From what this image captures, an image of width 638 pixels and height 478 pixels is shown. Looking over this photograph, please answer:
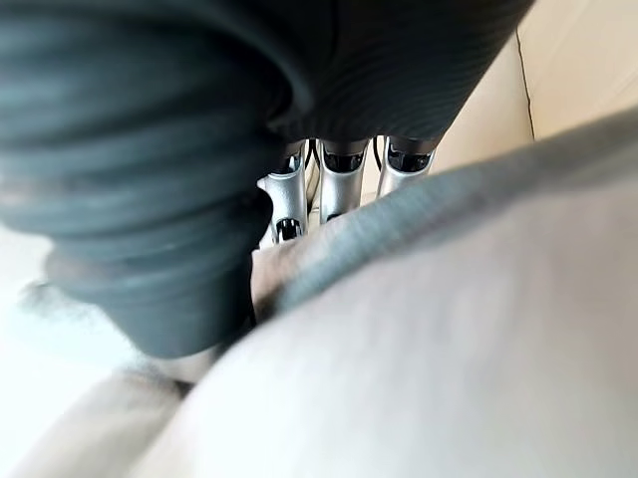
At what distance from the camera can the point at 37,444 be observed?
6.3cm

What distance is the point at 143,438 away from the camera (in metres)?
0.062

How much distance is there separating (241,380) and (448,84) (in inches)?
3.03

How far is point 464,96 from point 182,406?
10.7 cm

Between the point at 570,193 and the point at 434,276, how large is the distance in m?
0.048

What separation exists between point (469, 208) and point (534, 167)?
1.04 inches

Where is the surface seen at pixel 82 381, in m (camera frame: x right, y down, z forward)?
(-0.053, 0.030, 0.070)

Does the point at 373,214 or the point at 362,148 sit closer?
the point at 373,214

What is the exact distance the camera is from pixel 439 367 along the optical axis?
0.201ft

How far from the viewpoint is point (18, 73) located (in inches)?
1.23

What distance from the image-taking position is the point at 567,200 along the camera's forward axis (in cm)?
8.2

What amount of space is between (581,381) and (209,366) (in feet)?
0.244

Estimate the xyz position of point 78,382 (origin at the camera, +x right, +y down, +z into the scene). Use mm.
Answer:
(-54, 30, 70)

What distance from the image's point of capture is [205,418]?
0.061 m

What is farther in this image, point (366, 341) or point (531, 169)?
point (531, 169)

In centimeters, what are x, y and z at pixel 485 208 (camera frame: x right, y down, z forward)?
(4.9, -1.2, 8.4)

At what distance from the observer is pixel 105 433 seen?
0.208 ft

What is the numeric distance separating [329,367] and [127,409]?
45 mm

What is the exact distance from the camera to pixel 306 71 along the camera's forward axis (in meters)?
0.047

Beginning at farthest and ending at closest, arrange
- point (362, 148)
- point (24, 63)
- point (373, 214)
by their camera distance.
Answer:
point (362, 148), point (373, 214), point (24, 63)

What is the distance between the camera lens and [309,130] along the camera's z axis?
0.199 feet

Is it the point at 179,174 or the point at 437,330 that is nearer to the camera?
the point at 179,174

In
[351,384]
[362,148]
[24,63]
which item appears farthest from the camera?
[362,148]
